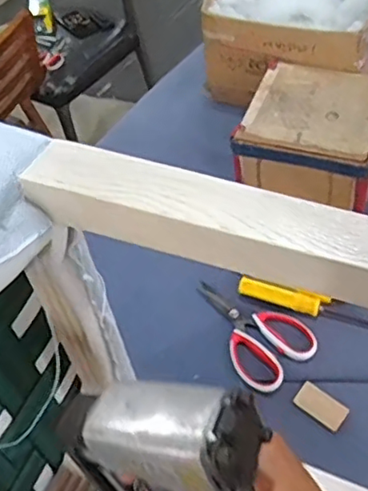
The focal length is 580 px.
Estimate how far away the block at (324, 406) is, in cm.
71.7
